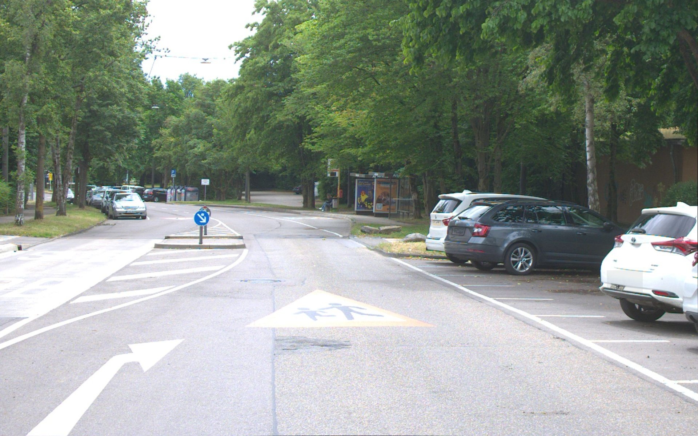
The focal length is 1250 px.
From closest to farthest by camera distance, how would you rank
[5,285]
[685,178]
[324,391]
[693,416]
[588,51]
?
[693,416], [324,391], [5,285], [588,51], [685,178]

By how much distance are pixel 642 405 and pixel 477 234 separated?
15055 mm

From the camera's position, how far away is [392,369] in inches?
431

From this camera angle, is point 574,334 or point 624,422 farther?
point 574,334

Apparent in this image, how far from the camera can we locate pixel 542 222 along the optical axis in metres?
24.3

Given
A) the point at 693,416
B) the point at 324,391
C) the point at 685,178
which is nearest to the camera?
the point at 693,416

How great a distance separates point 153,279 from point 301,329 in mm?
7669

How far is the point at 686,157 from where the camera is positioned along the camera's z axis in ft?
164

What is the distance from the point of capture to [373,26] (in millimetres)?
44515

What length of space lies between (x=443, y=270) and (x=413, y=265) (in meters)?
1.73

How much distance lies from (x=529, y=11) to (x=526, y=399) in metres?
12.7

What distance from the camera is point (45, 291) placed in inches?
734

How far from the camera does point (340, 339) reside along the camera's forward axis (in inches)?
513

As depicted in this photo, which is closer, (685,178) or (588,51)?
(588,51)

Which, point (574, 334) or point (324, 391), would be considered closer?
point (324, 391)

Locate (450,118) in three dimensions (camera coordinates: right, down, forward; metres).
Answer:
(4.42, -4.00, 52.88)

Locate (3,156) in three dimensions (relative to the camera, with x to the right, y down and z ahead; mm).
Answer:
(-15828, -2633, 57417)

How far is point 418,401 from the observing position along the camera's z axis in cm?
933

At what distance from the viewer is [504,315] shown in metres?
15.7

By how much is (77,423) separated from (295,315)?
738 centimetres

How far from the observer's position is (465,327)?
47.0 feet

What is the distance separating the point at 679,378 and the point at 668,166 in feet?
143

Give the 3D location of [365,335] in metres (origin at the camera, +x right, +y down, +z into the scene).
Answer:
(0.20, 1.30, 13.39)
